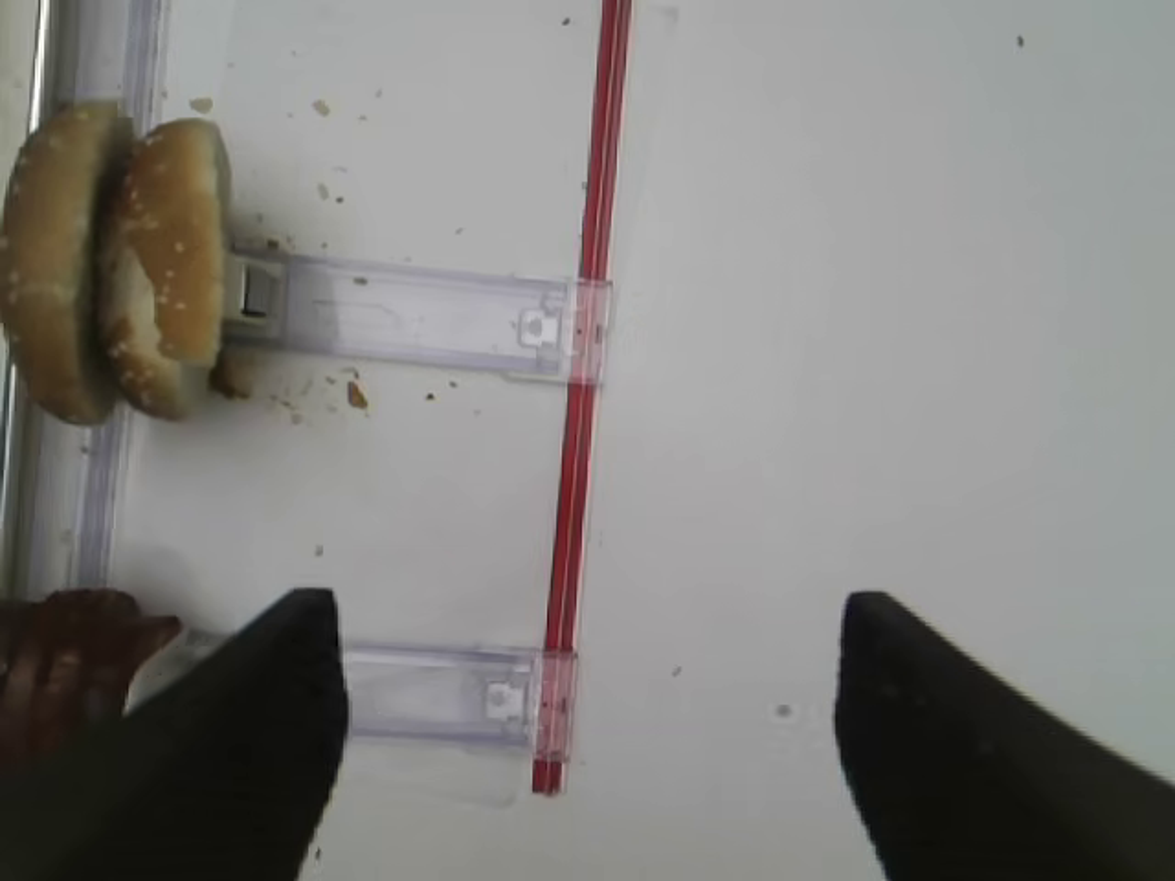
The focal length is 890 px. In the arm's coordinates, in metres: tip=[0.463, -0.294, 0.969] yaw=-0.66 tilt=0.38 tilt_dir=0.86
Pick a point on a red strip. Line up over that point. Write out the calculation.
Red strip: at (577, 448)
Spot straight below the gripper: (575, 506)
Gap right in the picture ≈ 0.000 m
Gap up in the picture ≈ 0.021 m
Picture right, in the arm's axes = (cos(yaw), sin(yaw)) = (cos(-0.66), sin(-0.66)) = (0.790, -0.613)
Picture up, in the arm's axes = (-sin(yaw), cos(yaw)) = (0.613, 0.790)
Move = gap right × picture right + gap up × picture up = 0.000 × (0.790, -0.613) + 0.021 × (0.613, 0.790) = (0.013, 0.017) m
New position = tip + move = (0.463, -0.294) + (0.013, 0.017) = (0.476, -0.277) m
Length of the move = √(0.013² + 0.017²) = 0.021 m
Lined up before moving (within 0.02 m)? 0.021 ≥ 0.02, so no
